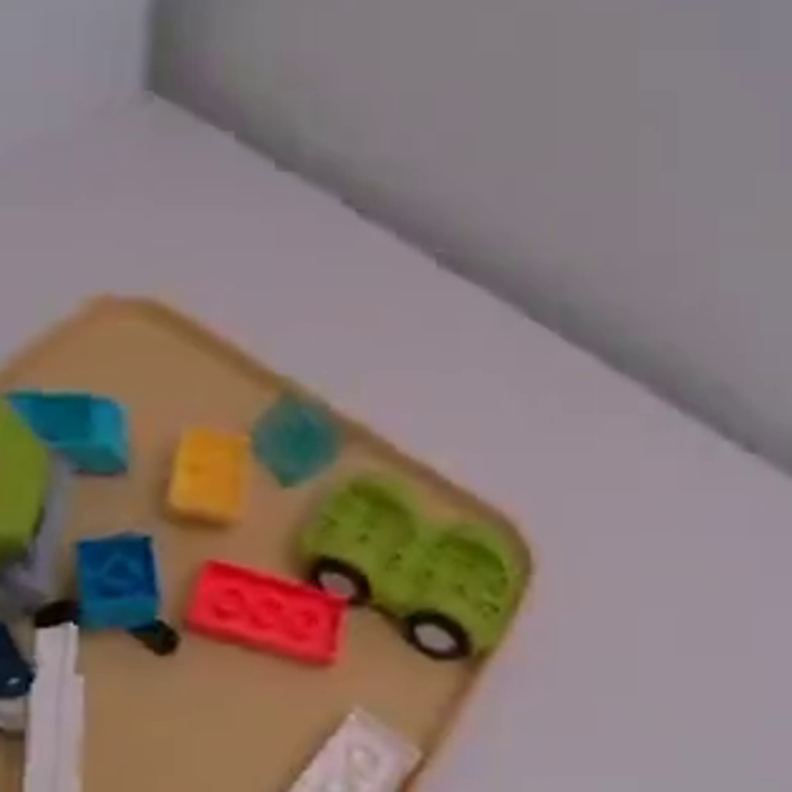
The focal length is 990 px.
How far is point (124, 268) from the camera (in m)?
0.556
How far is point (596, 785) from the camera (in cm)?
41.9
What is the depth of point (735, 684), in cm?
47.1
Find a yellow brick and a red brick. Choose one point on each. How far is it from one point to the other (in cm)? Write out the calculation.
Yellow brick: at (208, 475), depth ~ 44.6 cm
Red brick: at (263, 611), depth ~ 42.2 cm
Difference across the image ~ 6.4 cm
Depth difference = 44.6 - 42.2 = 2.4 cm
Straight-line distance = sqrt(difference across the image**2 + depth difference**2) = sqrt(6.4**2 + 2.4**2) = 6.8 cm
